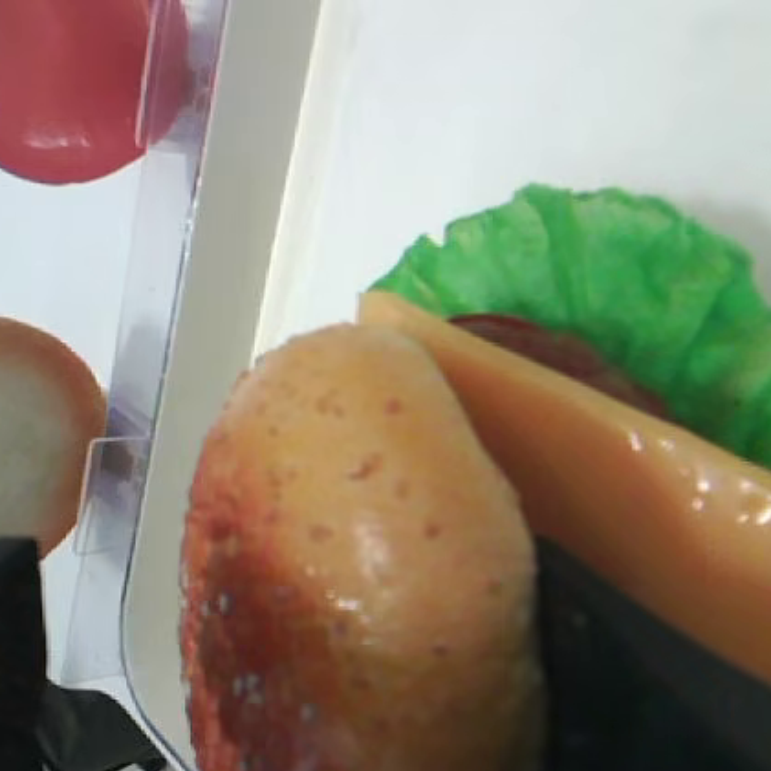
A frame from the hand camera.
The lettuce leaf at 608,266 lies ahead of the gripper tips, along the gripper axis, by 50 millimeters.
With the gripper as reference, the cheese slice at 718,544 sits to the right.
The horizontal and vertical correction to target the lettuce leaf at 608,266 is 60 millimeters right and 34 millimeters up.
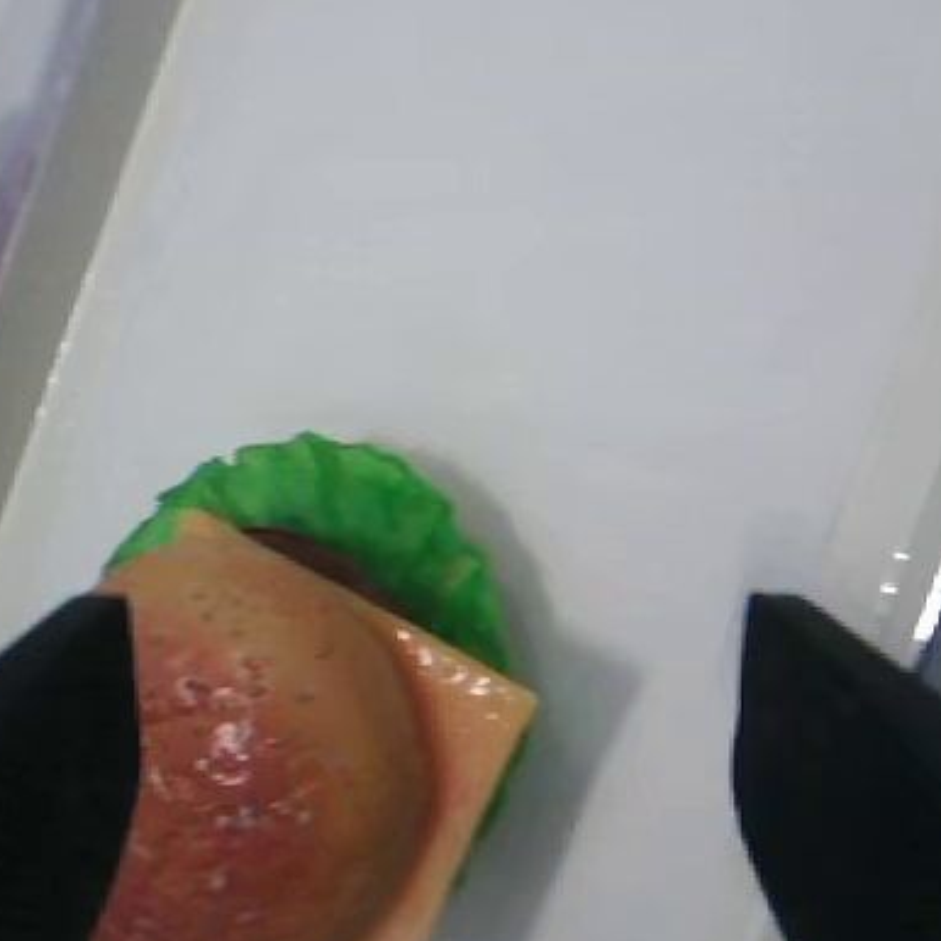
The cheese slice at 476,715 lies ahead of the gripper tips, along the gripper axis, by 93 millimeters.
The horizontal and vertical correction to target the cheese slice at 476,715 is 9 millimeters right and 71 millimeters down.
